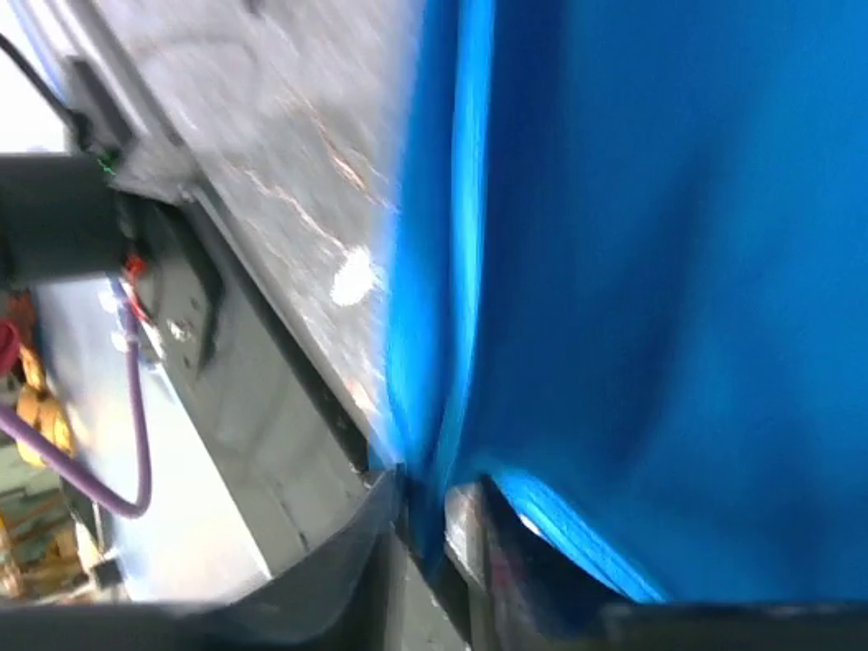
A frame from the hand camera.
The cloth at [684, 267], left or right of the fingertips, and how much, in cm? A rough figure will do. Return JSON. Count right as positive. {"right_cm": 5}
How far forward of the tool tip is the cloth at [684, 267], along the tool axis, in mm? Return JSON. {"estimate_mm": 13}
